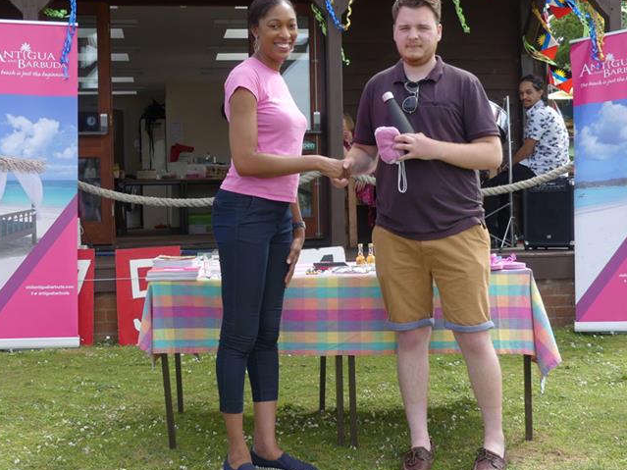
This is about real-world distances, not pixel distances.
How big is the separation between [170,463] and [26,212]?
2.76 metres

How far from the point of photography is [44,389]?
475 centimetres

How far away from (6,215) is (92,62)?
2527 millimetres

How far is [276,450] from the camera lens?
10.9 feet

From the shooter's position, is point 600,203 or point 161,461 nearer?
point 161,461

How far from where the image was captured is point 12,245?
5.61 m

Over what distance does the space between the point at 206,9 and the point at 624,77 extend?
4.94 metres

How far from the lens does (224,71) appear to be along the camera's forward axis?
15494 millimetres

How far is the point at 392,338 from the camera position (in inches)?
144

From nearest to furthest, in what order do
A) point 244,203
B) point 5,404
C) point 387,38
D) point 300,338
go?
point 244,203, point 300,338, point 5,404, point 387,38

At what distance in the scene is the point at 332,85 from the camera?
6313 mm

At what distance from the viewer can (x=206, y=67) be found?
15.1 m

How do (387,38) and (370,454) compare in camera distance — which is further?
(387,38)

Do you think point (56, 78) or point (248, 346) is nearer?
point (248, 346)

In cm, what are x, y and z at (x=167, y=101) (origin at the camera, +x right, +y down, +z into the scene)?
(-283, -258, 1679)

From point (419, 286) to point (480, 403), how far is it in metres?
0.50

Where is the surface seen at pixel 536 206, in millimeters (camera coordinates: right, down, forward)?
(1720, -220, 6752)

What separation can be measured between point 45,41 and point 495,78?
4573mm

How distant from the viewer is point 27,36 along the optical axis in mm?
5634

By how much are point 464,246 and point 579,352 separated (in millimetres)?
2686

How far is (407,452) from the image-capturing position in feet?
11.2

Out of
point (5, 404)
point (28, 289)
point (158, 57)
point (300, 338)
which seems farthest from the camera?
point (158, 57)

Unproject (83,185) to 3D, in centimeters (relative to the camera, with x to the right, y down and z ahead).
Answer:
(-156, -33, 592)
